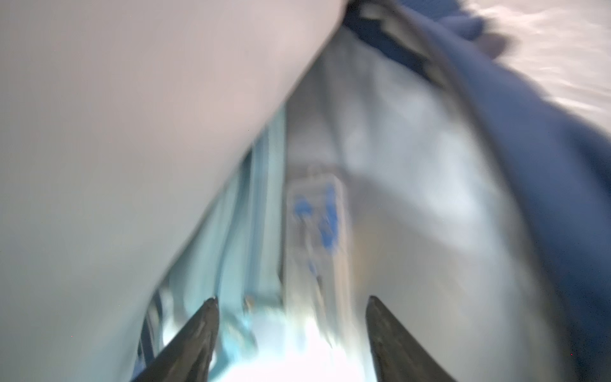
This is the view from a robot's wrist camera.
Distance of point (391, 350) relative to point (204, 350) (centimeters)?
around 6.6 cm
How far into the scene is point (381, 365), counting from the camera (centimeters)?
around 8.1 cm
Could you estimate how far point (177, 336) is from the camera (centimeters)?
around 7.1 cm
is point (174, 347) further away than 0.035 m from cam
yes
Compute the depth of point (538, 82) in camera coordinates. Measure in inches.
around 6.1 in
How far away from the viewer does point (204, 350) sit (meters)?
around 0.078 m
